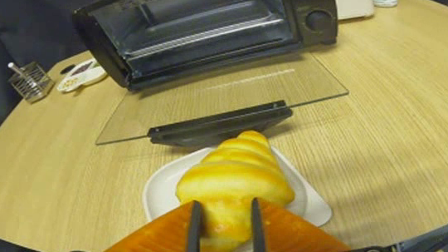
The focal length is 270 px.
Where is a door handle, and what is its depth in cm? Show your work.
Pixel: (218, 123)
Opposite edges: (152, 142), (292, 113)
Size in pixels = sqrt((292 - 152)^2 + (142 - 113)^2) = 143 px
Real size ≈ 14.5 cm
Distance from the camera = focal length * real size / size in pixels = 270 * 14.5 / 143 = 27.4 cm
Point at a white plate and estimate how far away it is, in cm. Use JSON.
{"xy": [314, 204], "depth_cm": 19.7}
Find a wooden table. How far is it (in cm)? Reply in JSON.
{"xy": [434, 79], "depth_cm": 26.7}
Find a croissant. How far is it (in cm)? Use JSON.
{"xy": [235, 180], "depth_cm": 15.0}
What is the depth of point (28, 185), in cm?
32.6
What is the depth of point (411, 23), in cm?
40.0
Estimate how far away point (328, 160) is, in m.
0.231
